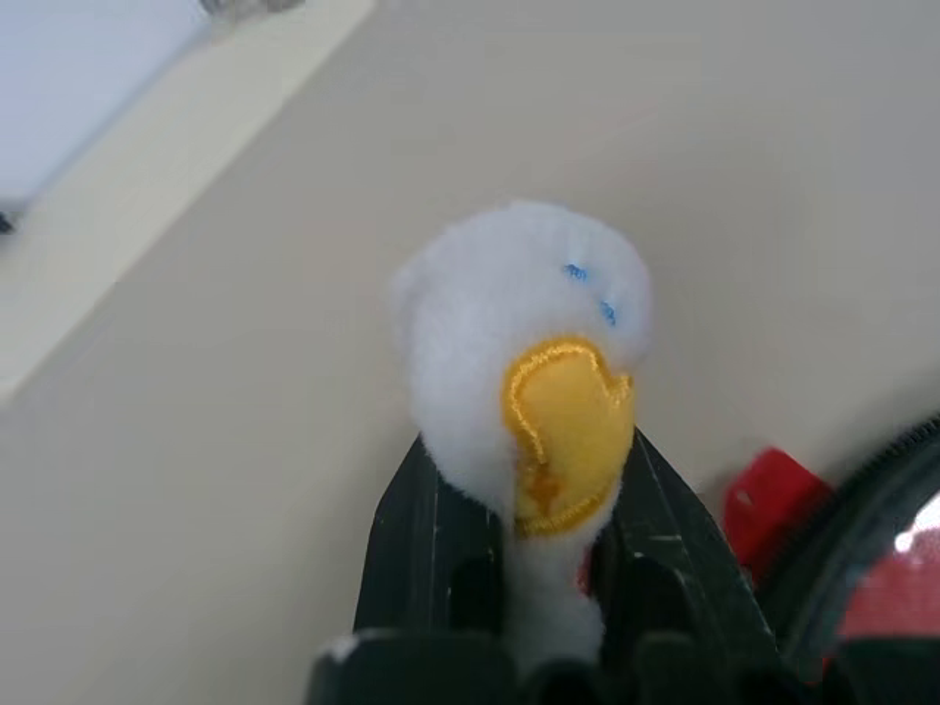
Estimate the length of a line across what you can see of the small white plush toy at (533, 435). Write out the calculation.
True span: about 2.4 cm
Endpoints: (429, 452), (633, 420)
Apparent span = sqrt((633 - 429)^2 + (452 - 420)^2) = 206 px
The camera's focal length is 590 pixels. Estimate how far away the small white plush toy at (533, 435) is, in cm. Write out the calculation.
Depth = focal length * true span / apparent span = 590 * 2.4 / 206 = 6.9 cm
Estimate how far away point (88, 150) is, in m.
0.489
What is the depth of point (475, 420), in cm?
6.3
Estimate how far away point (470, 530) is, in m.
0.063
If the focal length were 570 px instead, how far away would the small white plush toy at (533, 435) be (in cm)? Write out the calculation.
Depth = focal length * true span / apparent span = 570 * 2.4 / 206 = 6.6 cm
